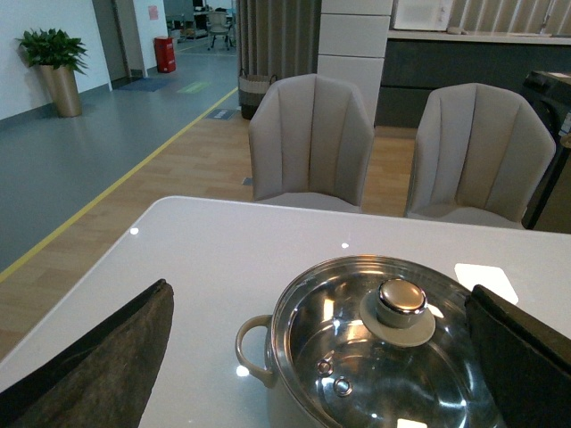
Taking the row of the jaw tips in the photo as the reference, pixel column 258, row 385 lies below it.
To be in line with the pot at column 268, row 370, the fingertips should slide 2.4 centimeters to the left.
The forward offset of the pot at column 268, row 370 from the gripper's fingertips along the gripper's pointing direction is 14.3 centimeters.
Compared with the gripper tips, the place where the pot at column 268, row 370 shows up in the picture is lower.
